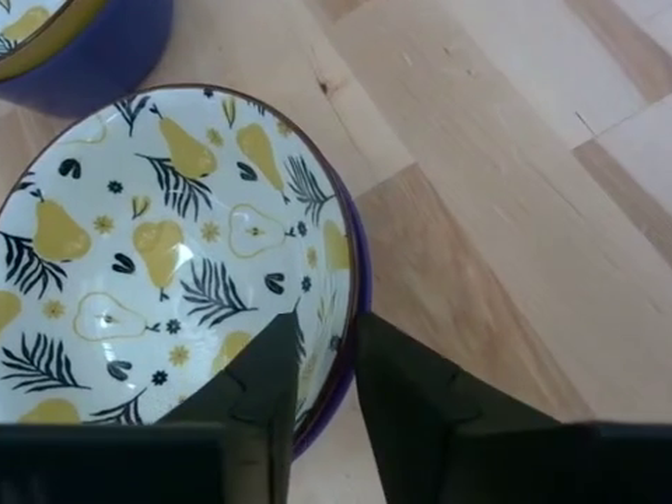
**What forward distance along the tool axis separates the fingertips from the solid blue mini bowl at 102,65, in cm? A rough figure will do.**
11 centimetres

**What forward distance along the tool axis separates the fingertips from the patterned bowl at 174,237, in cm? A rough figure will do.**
7 centimetres

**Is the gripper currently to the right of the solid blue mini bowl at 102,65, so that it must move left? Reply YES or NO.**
YES

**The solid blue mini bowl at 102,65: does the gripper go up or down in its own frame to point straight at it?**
up

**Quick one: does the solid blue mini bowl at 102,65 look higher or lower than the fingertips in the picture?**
higher

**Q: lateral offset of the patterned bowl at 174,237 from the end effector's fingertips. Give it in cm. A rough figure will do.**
left 5 centimetres

